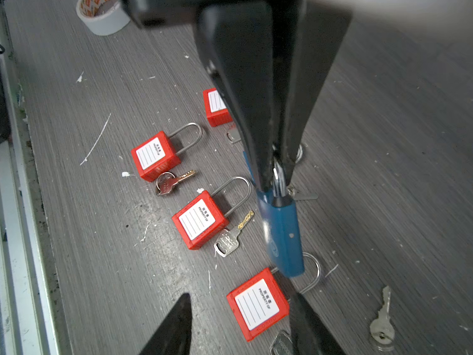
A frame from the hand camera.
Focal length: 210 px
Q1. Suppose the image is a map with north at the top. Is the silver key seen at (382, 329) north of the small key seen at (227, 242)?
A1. no

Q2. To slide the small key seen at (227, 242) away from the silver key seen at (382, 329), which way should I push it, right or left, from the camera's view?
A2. left

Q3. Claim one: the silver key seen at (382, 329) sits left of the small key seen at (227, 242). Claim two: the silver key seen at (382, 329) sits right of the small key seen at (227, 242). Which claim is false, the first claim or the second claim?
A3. the first claim

